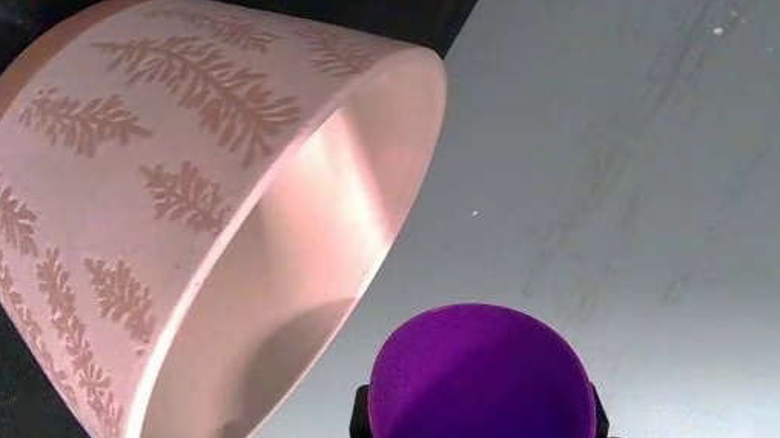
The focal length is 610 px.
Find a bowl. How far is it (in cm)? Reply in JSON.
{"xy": [175, 231], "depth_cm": 10.8}
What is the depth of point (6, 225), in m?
0.130
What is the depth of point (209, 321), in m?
0.207
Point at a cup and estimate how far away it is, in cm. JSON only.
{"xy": [481, 431], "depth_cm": 16.6}
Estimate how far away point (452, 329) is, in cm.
15.9
